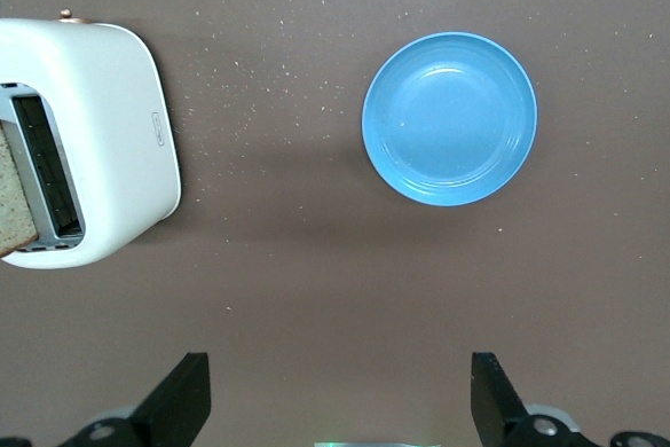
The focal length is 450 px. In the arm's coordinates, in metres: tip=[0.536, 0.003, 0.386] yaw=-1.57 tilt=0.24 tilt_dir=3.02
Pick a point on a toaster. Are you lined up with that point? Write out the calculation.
Toaster: at (85, 120)
Spot straight below the gripper: (370, 144)
Gap right in the picture ≈ -0.240 m
Gap up in the picture ≈ 0.054 m
Picture right, in the arm's axes = (cos(yaw), sin(yaw)) = (cos(-1.57), sin(-1.57)) = (0.001, -1.000)
Picture up, in the arm's axes = (-sin(yaw), cos(yaw)) = (1.000, 0.001)
Move = gap right · picture right + gap up · picture up = -0.240 · (0.001, -1.000) + 0.054 · (1.000, 0.001) = (0.054, 0.240) m
Goal = tip + move = (0.536, 0.003) + (0.054, 0.240) = (0.590, 0.243) m
Length of the move = √(0.054² + 0.240²) = 0.246 m
Lined up (within 0.02 m)? 0.246 ≥ 0.02, so no
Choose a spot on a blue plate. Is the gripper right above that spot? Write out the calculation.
Blue plate: at (449, 119)
Spot straight below the gripper: (370, 144)
Gap right in the picture ≈ 0.093 m
Gap up in the picture ≈ 0.025 m
Picture right, in the arm's axes = (cos(yaw), sin(yaw)) = (cos(-1.57), sin(-1.57)) = (0.001, -1.000)
Picture up, in the arm's axes = (-sin(yaw), cos(yaw)) = (1.000, 0.001)
Move = gap right · picture right + gap up · picture up = 0.093 · (0.001, -1.000) + 0.025 · (1.000, 0.001) = (0.025, -0.093) m
Goal = tip + move = (0.536, 0.003) + (0.025, -0.093) = (0.561, -0.090) m
Length of the move = √(0.025² + (-0.093)²) = 0.096 m
Lined up (within 0.02 m)? 0.096 ≥ 0.02, so no
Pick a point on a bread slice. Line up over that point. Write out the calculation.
Bread slice: at (18, 232)
Spot straight below the gripper: (370, 144)
Gap right in the picture ≈ -0.304 m
Gap up in the picture ≈ -0.038 m
Picture right, in the arm's axes = (cos(yaw), sin(yaw)) = (cos(-1.57), sin(-1.57)) = (0.001, -1.000)
Picture up, in the arm's axes = (-sin(yaw), cos(yaw)) = (1.000, 0.001)
Move = gap right · picture right + gap up · picture up = -0.304 · (0.001, -1.000) + (-0.038) · (1.000, 0.001) = (-0.038, 0.304) m
Goal = tip + move = (0.536, 0.003) + (-0.038, 0.304) = (0.498, 0.307) m
Length of the move = √((-0.038)² + 0.304²) = 0.306 m
Lined up before moving (within 0.02 m)? 0.306 ≥ 0.02, so no
